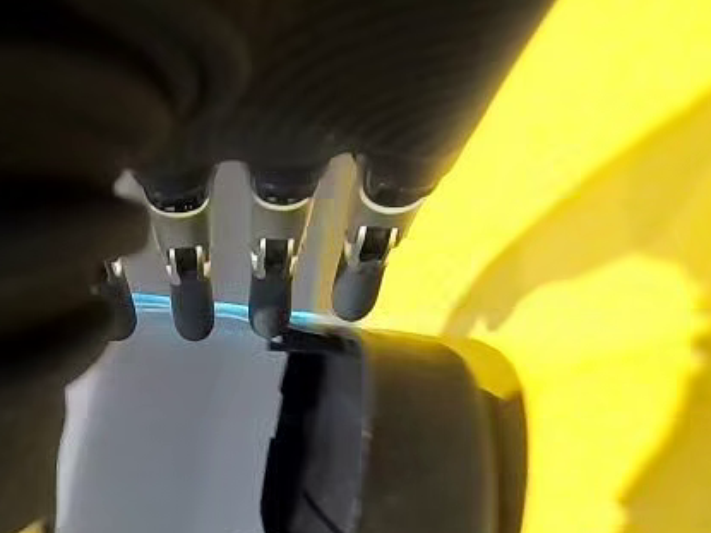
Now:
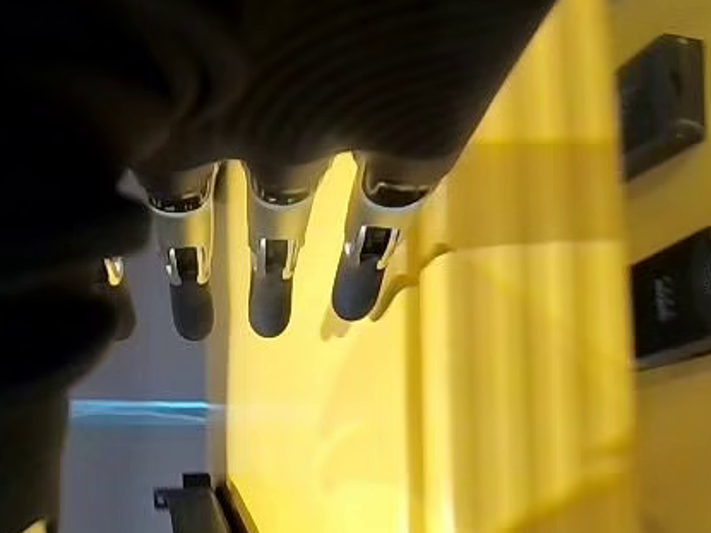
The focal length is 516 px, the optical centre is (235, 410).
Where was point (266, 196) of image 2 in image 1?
on the gripper
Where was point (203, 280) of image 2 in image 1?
on the gripper
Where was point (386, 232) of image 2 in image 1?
on the gripper
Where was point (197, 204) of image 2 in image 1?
on the gripper
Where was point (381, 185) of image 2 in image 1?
on the gripper
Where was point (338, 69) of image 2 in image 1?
on the gripper
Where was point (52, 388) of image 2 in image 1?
on the gripper
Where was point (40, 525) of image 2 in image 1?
on the gripper
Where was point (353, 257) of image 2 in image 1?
on the gripper
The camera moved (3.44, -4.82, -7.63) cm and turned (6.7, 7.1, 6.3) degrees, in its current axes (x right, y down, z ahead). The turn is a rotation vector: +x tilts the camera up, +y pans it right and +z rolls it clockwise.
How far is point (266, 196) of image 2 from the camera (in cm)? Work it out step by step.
Match in image 1: it moves with the camera, so can't triangulate
Estimated depth ≈ 11.7 cm
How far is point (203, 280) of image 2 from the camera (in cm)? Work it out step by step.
Match in image 1: it moves with the camera, so can't triangulate
Estimated depth ≈ 15.0 cm
